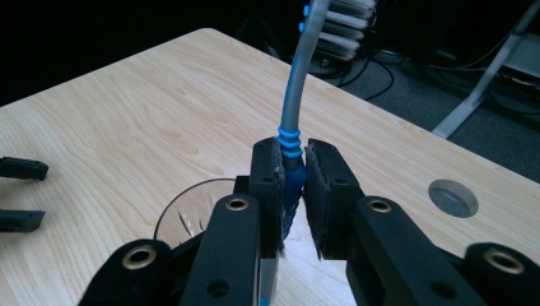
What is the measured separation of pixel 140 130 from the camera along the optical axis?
377 millimetres

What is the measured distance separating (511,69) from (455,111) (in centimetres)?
57.5

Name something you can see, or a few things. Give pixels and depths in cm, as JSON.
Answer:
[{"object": "blue-and-grey plastic toothbrush", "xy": [293, 120], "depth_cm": 9.3}]

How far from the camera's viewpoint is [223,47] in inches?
21.05

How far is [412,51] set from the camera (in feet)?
5.323

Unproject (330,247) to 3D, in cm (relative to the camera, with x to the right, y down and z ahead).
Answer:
(1.8, 2.8, 8.1)

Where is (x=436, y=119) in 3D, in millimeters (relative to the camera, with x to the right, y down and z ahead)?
(858, -172, 1417)

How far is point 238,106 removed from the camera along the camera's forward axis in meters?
0.411

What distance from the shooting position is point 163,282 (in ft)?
0.180

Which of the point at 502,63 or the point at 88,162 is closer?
the point at 88,162

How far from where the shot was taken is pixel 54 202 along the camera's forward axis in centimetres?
30.2

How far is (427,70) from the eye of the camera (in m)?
1.691

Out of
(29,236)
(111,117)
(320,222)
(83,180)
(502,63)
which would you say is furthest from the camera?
(502,63)

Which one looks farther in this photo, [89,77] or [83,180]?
[89,77]

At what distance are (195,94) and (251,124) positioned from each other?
4.47 inches

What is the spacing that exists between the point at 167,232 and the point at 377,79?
1.722 m

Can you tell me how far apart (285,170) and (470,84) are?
1.961 meters

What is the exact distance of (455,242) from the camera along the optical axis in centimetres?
26.6
